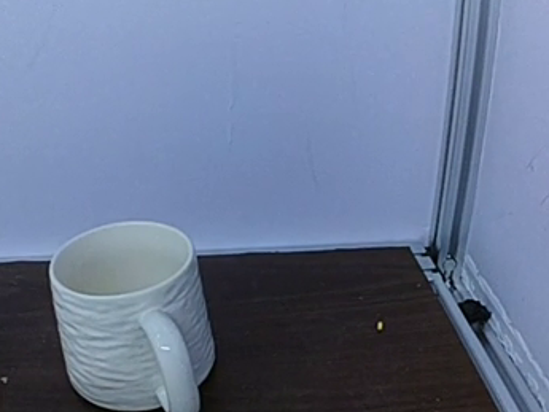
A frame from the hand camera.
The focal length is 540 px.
(1) Relative to the camera, is the spot at pixel (115, 43) nearer than the spot at pixel (298, 403)? Answer yes or no.
Solution: no
(2) What is the distance between the camera and the spot at pixel (355, 27) in centimeters?
Solution: 45.1 centimeters
(3) Given the spot at pixel (341, 229) and the spot at pixel (78, 97), return the one farther from the camera.
Solution: the spot at pixel (341, 229)
(4) Distance of the spot at pixel (498, 102) from the lens in centimeters?
Solution: 43.6 centimeters
(5) Estimate the distance between the camera and the spot at pixel (199, 120). Answer in centimeters.
Solution: 47.3 centimeters
